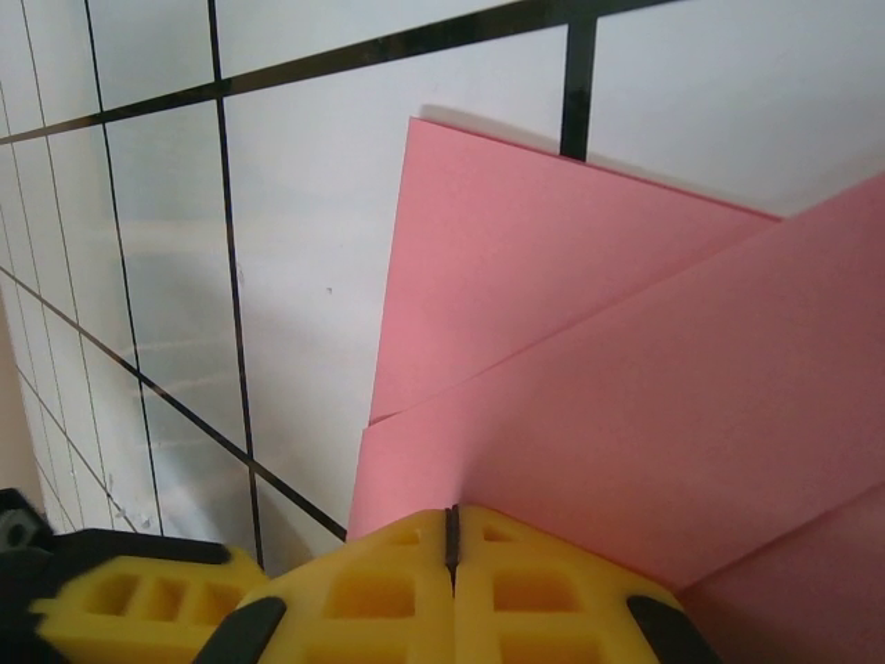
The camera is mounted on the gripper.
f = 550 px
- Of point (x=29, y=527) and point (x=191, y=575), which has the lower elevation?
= point (x=191, y=575)
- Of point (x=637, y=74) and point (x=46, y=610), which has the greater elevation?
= point (x=46, y=610)
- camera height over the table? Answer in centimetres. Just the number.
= 6
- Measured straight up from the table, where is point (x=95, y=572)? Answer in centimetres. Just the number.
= 4
